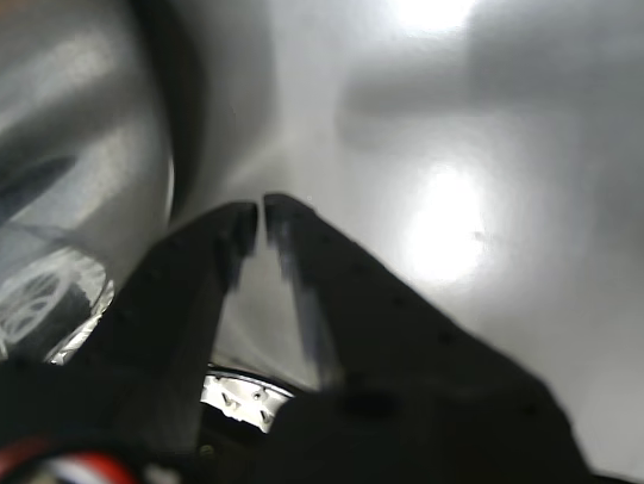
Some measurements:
**Question:** What's the camera's distance to pixel (185, 72)?
[A] 32.9 centimetres
[B] 15.8 centimetres
**Answer:** [B] 15.8 centimetres

**Question:** What's the camera's distance to pixel (462, 216)?
[A] 13.9 centimetres
[B] 29.0 centimetres
[C] 6.7 centimetres
**Answer:** [A] 13.9 centimetres

**Question:** What's the camera's distance to pixel (417, 221)?
[A] 14.8 centimetres
[B] 23.7 centimetres
[C] 38.0 centimetres
[D] 60.8 centimetres
**Answer:** [A] 14.8 centimetres

**Question:** What's the camera's distance to pixel (641, 172)?
[A] 5.6 centimetres
[B] 18.8 centimetres
[C] 10.2 centimetres
**Answer:** [C] 10.2 centimetres

**Question:** What's the camera's distance to pixel (527, 50)?
[A] 10.2 centimetres
[B] 4.7 centimetres
[C] 2.2 centimetres
[D] 21.9 centimetres
**Answer:** [A] 10.2 centimetres

**Question:** What's the camera's distance to pixel (508, 228)?
[A] 2.8 centimetres
[B] 13.3 centimetres
[C] 6.1 centimetres
[D] 29.2 centimetres
**Answer:** [B] 13.3 centimetres

**Question:** Tell me the distance between pixel (462, 216) and pixel (641, 172).
[A] 10.8 centimetres
[B] 21.6 centimetres
[C] 2.7 centimetres
[D] 5.4 centimetres
**Answer:** [D] 5.4 centimetres

**Question:** Give me the depth of pixel (286, 172).
[A] 8.1 centimetres
[B] 16.2 centimetres
**Answer:** [B] 16.2 centimetres

